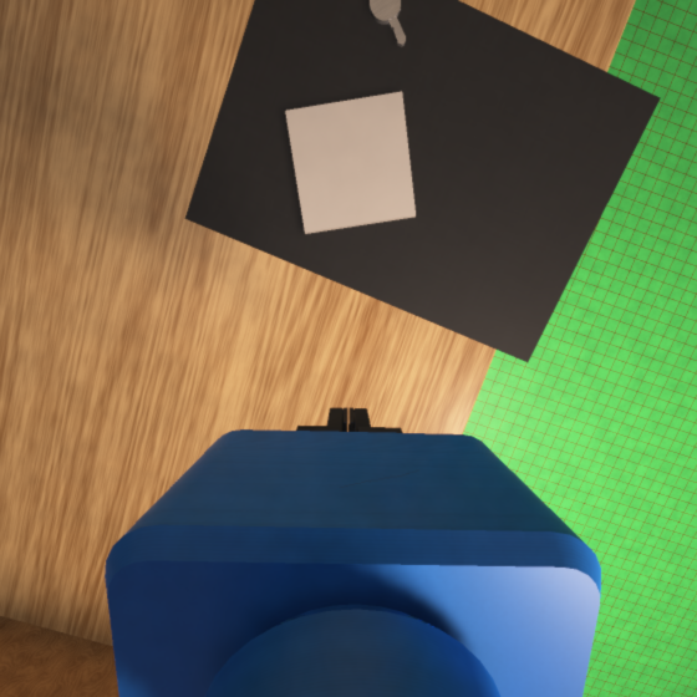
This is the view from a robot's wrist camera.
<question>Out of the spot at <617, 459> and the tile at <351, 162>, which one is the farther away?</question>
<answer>spot at <617, 459></answer>
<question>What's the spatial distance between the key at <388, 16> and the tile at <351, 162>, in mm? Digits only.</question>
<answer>127</answer>
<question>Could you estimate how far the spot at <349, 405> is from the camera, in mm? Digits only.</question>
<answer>294</answer>
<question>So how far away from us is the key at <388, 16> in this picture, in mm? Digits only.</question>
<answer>245</answer>
